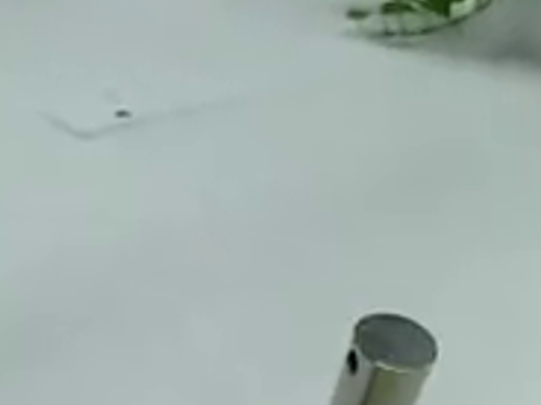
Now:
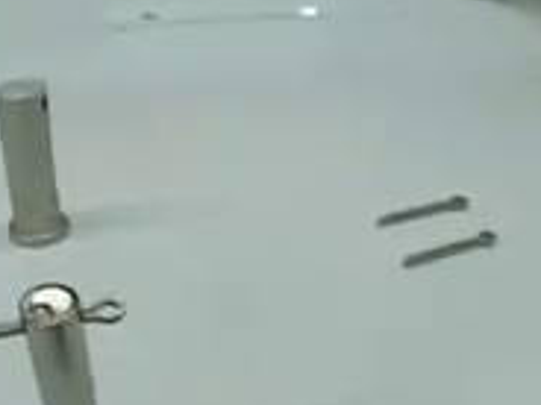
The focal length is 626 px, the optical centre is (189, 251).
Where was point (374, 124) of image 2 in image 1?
[483, 239]
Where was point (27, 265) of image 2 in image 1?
out of view
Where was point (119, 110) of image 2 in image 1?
[227, 273]
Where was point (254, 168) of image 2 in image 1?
[450, 332]
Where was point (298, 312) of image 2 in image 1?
out of view
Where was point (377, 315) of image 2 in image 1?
out of view
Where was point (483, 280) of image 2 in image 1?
out of view
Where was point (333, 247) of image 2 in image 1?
out of view
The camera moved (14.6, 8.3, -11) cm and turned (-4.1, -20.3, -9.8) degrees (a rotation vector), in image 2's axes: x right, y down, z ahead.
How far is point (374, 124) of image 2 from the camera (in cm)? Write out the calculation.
Match in image 1: (483, 239)
Lens distortion: too large to triangulate
Depth by eye ≈ 34.3 cm
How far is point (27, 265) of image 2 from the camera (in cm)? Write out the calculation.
Match in image 1: out of view, so can't triangulate
Depth by eye ≈ 24.0 cm
